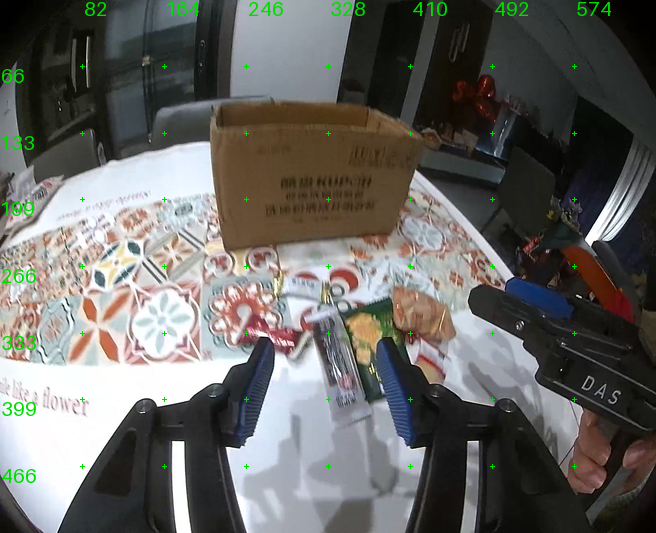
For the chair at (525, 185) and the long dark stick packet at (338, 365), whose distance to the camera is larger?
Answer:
chair
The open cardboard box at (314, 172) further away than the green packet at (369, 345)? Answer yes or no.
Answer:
yes
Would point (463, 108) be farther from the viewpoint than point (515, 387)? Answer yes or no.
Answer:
yes
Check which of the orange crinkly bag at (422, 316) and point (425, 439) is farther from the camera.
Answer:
orange crinkly bag at (422, 316)
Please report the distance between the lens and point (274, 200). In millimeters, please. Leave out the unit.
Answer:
255
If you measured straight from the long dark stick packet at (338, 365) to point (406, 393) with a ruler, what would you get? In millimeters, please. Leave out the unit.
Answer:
130
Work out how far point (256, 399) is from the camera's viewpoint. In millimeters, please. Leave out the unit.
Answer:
86
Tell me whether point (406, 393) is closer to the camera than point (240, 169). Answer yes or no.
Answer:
yes
